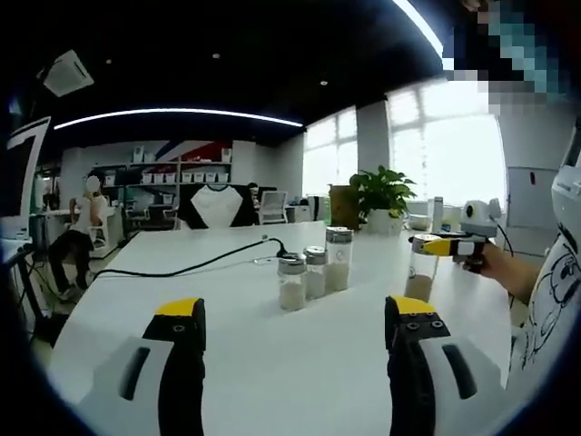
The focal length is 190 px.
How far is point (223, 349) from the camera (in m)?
0.18
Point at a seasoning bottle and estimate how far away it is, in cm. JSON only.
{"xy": [291, 263], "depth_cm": 27.9}
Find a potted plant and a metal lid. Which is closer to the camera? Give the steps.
Potted plant: at (384, 191), depth ≈ 94.2 cm
Metal lid: at (338, 235), depth ≈ 34.9 cm
Comparison: 34.9 < 94.2
Closer: metal lid
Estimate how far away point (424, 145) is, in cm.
204.8
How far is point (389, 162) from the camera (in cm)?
251.5
